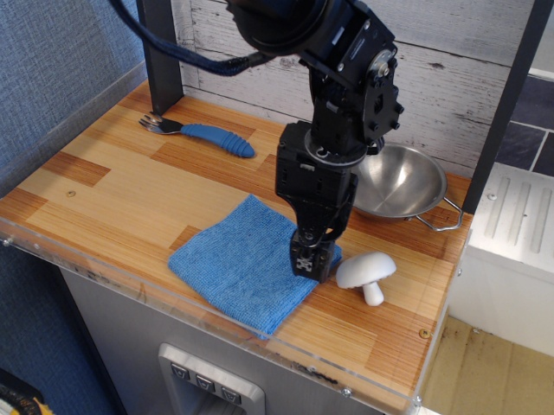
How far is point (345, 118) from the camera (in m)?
0.304
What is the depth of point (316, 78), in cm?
31.3
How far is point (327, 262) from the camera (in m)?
0.361
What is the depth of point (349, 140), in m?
0.314
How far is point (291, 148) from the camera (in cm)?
33.4
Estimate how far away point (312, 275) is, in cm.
39.1
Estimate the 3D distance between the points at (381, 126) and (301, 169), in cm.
5.9
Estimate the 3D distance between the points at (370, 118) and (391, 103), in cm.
2.1
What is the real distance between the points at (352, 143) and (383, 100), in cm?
3.2
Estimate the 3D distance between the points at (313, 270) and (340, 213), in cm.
5.8
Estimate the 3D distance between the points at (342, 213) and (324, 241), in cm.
6.8
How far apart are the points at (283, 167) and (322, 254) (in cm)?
6.5
